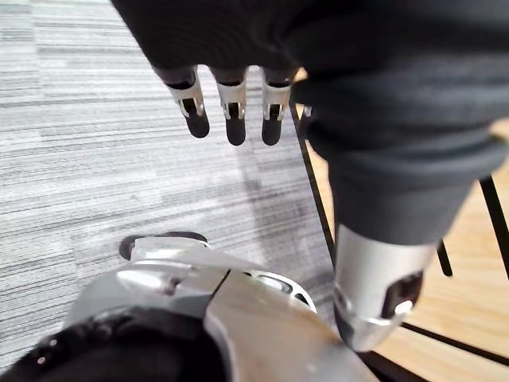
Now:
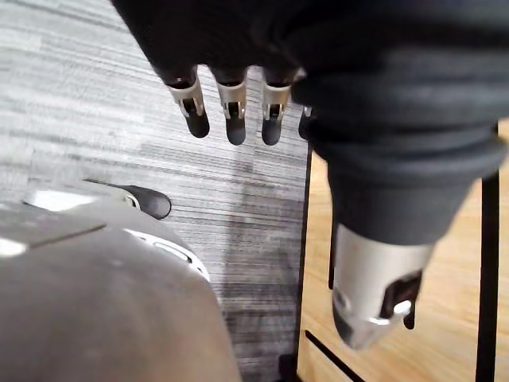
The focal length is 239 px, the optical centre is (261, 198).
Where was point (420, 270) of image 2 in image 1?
on the gripper
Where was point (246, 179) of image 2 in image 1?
[260, 194]
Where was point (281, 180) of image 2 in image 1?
[288, 184]
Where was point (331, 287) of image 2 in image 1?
hidden
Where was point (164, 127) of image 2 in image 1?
[175, 175]
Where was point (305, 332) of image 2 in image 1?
hidden
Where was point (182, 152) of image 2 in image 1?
[198, 191]
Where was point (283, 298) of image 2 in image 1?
[325, 287]
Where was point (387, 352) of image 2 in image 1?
[441, 302]
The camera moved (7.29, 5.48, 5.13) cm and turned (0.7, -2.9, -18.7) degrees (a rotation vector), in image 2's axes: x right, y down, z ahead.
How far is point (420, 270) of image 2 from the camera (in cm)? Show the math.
In image 1: it moves with the camera, so can't triangulate
Estimated depth: about 6.8 cm
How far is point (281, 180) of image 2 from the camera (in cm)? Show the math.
In image 1: (288, 184)
Lens distortion: small
With the camera's turn undone = (288, 184) rotated by (-0.7, 2.9, 18.7) degrees = (303, 198)
Disparity in x = 303 - 281 = 22 px
Pixels from centre = 303 - 261 = 42 px
Depth = (focal length * move right - pixels from centre * move ahead) / disparity = (239 * 7.29 - 42 * 5.13) / 22 = (1742.31 - 215.46) / 22 = 1526.85 / 22 = 69.4 cm
